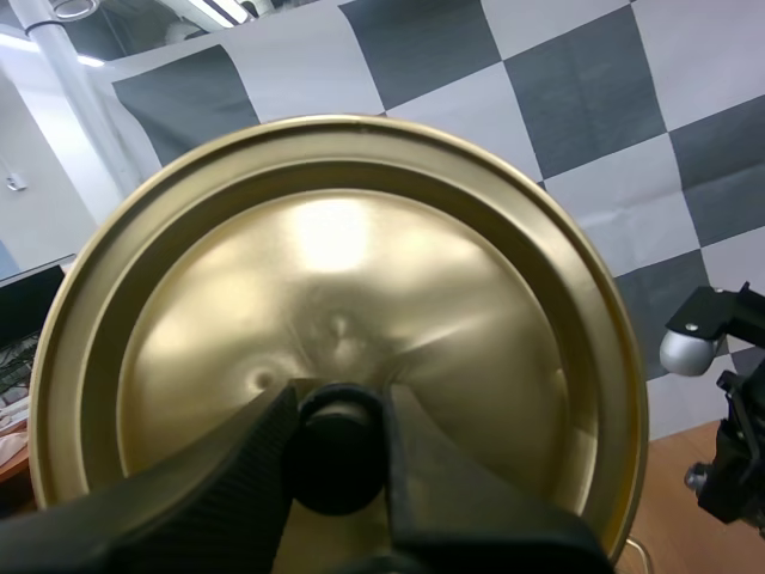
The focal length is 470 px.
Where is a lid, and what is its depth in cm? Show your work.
Pixel: (330, 248)
Edge pixels: (58, 296), (635, 350)
Size in the image = √((635 - 58)² + (350 - 296)²) = 580 px
Actual size ≈ 17.6 cm
Depth = focal length × actual size / size in the image = 470 × 17.6 / 580 = 14.3 cm
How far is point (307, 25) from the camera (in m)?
0.579
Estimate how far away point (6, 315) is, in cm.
291.7
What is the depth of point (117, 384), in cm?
14.6
